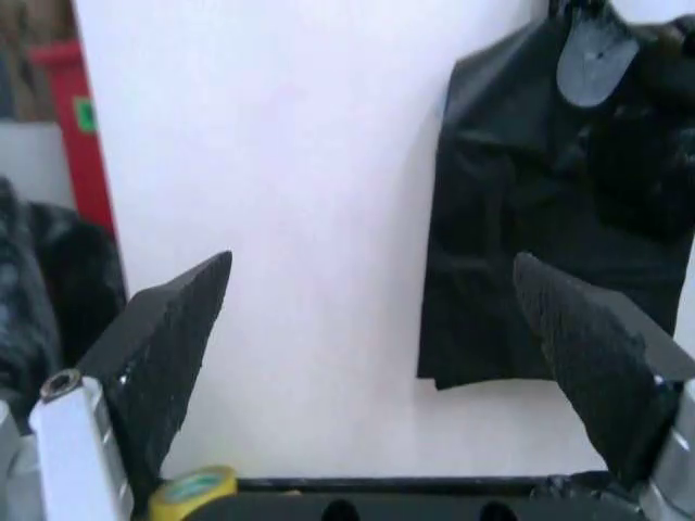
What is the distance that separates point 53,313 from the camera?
46.0 centimetres

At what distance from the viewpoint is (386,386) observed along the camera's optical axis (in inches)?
21.89

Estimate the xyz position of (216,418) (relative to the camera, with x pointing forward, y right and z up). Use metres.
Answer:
(0.571, -0.211, -0.191)

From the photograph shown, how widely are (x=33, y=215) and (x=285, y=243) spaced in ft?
1.418

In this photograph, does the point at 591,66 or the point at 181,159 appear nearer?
the point at 591,66

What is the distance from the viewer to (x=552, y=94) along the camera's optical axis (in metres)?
0.397

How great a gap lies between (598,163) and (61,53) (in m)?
0.806

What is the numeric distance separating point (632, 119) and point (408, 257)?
0.912ft

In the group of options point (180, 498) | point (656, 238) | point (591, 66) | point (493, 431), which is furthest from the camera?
point (493, 431)

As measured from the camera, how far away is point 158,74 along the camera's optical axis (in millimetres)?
455

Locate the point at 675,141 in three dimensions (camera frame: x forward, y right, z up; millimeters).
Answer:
(376, 355, 98)

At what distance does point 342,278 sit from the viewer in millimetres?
513

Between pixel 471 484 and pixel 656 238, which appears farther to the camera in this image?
pixel 471 484

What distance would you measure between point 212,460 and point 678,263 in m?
0.711

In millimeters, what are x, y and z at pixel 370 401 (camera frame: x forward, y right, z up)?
(562, 40, -166)

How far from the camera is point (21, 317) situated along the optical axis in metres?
0.451

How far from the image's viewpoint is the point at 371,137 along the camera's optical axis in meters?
0.466

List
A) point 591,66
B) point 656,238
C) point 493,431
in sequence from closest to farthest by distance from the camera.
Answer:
point 591,66 → point 656,238 → point 493,431

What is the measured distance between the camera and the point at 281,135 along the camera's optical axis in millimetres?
468

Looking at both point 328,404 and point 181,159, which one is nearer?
point 181,159

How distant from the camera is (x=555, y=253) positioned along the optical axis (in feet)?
1.467

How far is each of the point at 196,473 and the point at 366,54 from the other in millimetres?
550

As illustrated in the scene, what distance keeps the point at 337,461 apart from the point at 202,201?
381 mm
